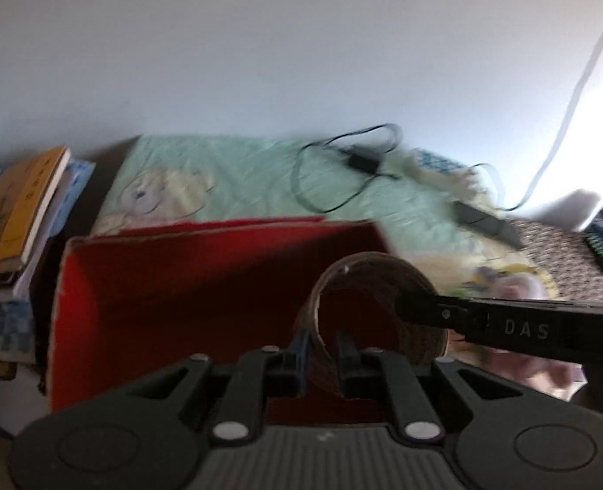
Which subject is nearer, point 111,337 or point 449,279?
point 111,337

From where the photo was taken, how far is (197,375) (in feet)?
0.265

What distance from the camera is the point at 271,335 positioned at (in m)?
0.335

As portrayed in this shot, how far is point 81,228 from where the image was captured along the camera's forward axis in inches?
26.93

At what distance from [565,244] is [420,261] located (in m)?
0.795

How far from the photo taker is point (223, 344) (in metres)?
0.325

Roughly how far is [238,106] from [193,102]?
0.088 metres

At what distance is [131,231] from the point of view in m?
0.253

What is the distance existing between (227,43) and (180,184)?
10.13 inches

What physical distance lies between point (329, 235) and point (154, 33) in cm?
47.2

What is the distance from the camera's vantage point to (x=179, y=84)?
515mm

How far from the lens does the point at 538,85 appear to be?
56.3cm

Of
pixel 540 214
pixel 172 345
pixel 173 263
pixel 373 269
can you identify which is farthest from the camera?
pixel 540 214

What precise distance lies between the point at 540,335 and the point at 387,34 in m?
0.582

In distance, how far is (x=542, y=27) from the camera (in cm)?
44.7

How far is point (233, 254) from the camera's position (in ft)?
0.933

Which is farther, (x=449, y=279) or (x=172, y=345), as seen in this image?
(x=449, y=279)

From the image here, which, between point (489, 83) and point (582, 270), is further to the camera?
point (582, 270)

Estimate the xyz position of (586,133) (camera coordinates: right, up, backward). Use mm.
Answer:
(860, 356, -668)

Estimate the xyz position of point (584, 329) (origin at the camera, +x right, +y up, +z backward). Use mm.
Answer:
(92, -27, -74)

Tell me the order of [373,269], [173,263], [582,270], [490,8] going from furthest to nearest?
[582,270]
[490,8]
[173,263]
[373,269]

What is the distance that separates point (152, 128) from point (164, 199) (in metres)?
0.209

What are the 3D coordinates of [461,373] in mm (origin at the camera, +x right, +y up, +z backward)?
(44, -36, -79)
